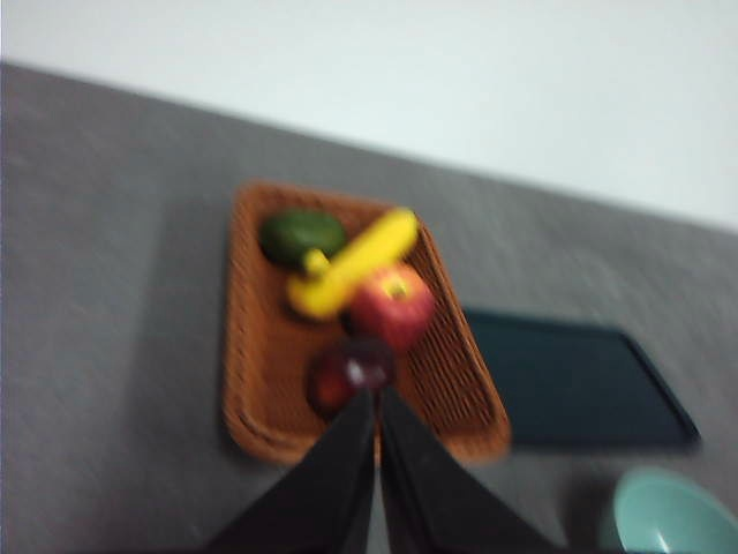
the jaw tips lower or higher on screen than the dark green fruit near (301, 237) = lower
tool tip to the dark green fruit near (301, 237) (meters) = 0.361
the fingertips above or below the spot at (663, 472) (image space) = above
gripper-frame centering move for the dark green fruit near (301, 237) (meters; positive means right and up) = [-0.070, -0.060]
